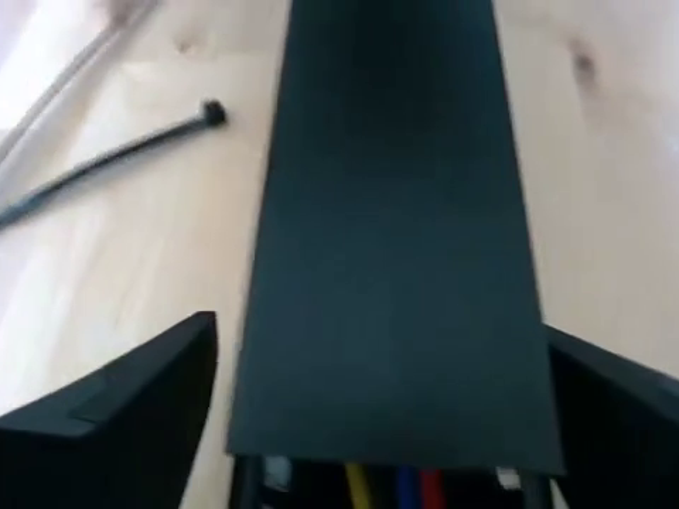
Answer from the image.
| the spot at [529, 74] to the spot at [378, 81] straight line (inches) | 3.9 |
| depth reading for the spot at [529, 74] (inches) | 6.7 |
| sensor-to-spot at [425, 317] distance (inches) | 2.9 |
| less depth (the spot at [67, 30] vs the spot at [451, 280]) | spot at [451, 280] |
